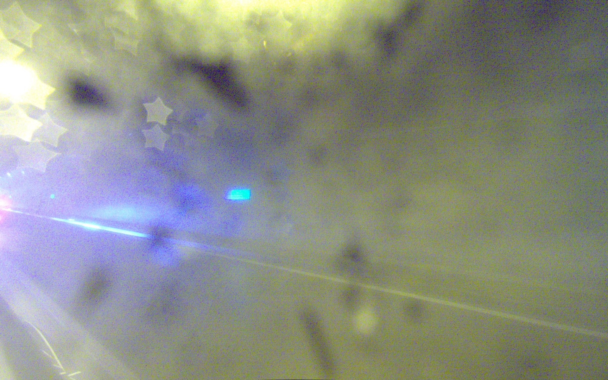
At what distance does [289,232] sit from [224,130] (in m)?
4.10

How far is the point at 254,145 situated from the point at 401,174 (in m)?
4.60

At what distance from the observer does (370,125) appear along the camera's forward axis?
22.4 ft

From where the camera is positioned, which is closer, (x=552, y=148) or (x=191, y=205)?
(x=552, y=148)

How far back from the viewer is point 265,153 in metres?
9.05

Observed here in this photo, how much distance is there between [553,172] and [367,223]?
3.24 meters

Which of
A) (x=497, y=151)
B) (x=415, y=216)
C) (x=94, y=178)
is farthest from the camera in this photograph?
(x=94, y=178)

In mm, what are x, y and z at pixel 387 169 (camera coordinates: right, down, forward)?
(1843, -395, 6617)

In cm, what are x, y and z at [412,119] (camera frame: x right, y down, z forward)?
(221, -131, 616)

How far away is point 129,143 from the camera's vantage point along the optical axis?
15.0m

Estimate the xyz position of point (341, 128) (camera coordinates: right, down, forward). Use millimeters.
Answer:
(969, -1346, 7279)

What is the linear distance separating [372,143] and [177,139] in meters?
8.31

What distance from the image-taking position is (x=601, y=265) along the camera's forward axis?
14.2ft

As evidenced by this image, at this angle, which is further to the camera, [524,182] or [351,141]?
[351,141]

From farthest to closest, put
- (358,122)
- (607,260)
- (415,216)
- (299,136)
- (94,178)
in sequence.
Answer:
(94,178)
(299,136)
(358,122)
(415,216)
(607,260)

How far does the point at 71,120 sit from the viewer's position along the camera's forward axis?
14.4m

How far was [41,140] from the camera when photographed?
63.5ft

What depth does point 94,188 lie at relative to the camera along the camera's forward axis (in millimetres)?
19205

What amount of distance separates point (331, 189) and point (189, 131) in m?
6.45

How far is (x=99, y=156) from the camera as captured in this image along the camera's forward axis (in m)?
17.9

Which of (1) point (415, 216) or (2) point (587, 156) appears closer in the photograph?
(2) point (587, 156)

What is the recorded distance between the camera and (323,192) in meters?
7.68

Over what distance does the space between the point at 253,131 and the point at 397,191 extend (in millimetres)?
4690
